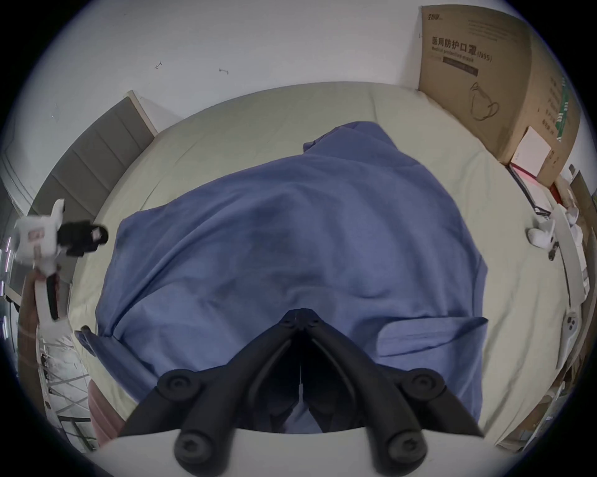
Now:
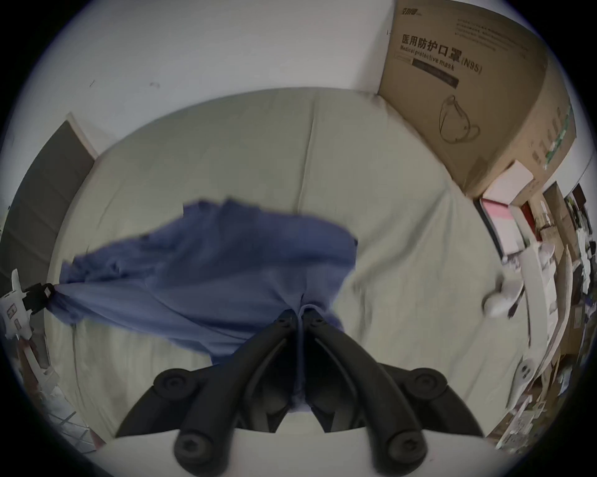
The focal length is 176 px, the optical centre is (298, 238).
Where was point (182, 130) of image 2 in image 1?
[258, 105]
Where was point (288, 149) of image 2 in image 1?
[359, 114]
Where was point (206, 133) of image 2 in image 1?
[284, 105]
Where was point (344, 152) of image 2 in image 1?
[400, 119]
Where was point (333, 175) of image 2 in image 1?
[396, 129]
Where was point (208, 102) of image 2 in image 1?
[274, 90]
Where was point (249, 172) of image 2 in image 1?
[332, 123]
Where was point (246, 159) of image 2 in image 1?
[327, 117]
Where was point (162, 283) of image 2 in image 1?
[262, 177]
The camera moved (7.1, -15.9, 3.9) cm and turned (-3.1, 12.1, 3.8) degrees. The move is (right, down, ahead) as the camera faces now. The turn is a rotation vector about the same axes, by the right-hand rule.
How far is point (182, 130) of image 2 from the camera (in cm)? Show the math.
Match in image 1: (258, 105)
Lens distortion: too large to triangulate
Depth ~ 38.3 cm
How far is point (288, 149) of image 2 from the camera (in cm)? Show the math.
Match in image 1: (359, 114)
Lens distortion: too large to triangulate
Depth ~ 31.0 cm
